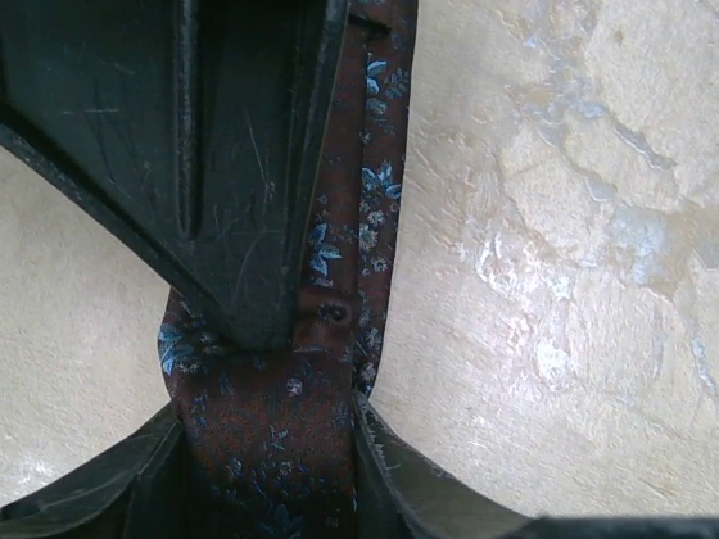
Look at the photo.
Input: How much distance separates the camera from the dark brown-black patterned fabric necktie (centimeters)?
Output: approx. 11.8 cm
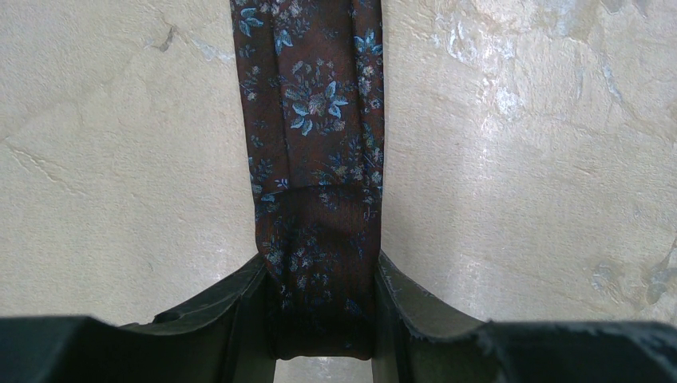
Input: How much distance separates the camera from the necktie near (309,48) (centimeters)?
Output: approx. 14.3 cm
